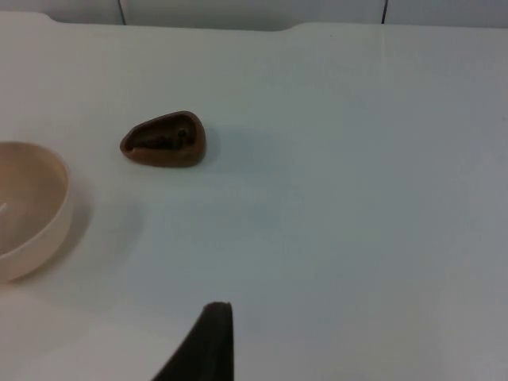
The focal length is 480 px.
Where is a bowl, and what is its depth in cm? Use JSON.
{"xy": [28, 208], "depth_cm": 50.2}
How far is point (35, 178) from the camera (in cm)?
49.3
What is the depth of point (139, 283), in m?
0.444
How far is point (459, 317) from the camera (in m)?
0.411
